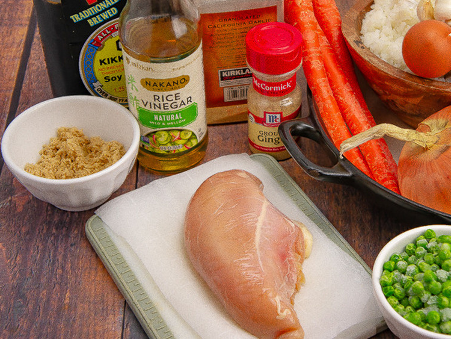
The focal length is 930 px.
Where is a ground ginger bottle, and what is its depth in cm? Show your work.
Location: (272, 85)
Opposite edges: (268, 153), (276, 22)
Size in the image = sqrt((276 - 268)^2 + (153 - 22)^2) = 131 px
True size ≈ 10.0 cm
Depth = focal length * true size / size in the image = 930 * 10.0 / 131 = 71.0 cm
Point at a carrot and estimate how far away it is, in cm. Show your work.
Location: (359, 122)
Opposite edges: (319, 32), (398, 193)
Size in the image = sqrt((398 - 319)^2 + (193 - 32)^2) = 179 px
True size ≈ 14.2 cm
Depth = focal length * true size / size in the image = 930 * 14.2 / 179 = 73.8 cm
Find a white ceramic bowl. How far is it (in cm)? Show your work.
Location: (92, 125)
Opposite edges: (2, 153), (139, 139)
Size in the image = sqrt((139 - 2)^2 + (153 - 139)^2) = 138 px
True size ≈ 10.4 cm
Depth = focal length * true size / size in the image = 930 * 10.4 / 138 = 70.1 cm
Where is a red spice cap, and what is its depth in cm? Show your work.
Location: (273, 47)
Opposite edges: (246, 46), (300, 49)
Size in the image = sqrt((300 - 246)^2 + (49 - 46)^2) = 54 px
True size ≈ 4.0 cm
Depth = focal length * true size / size in the image = 930 * 4.0 / 54 = 68.9 cm
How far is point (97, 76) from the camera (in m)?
0.73
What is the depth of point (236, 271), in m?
0.62
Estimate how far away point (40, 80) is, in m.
0.81
